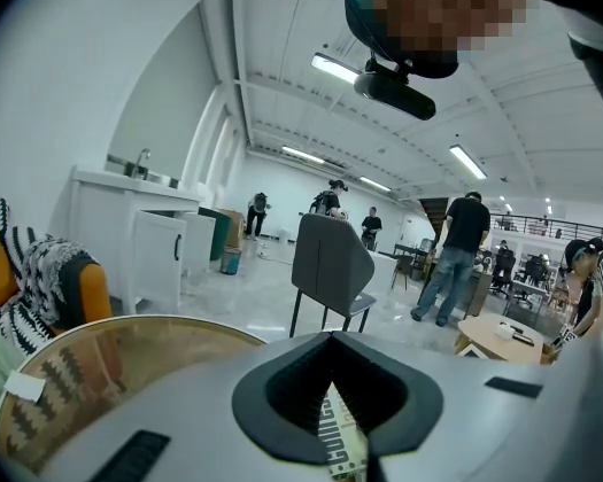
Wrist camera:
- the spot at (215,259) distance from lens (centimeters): 230.6
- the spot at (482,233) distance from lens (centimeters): 124.6
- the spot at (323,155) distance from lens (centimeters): 454.1
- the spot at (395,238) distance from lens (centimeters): 460.9
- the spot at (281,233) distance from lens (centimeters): 509.1
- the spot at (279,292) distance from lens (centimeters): 184.0
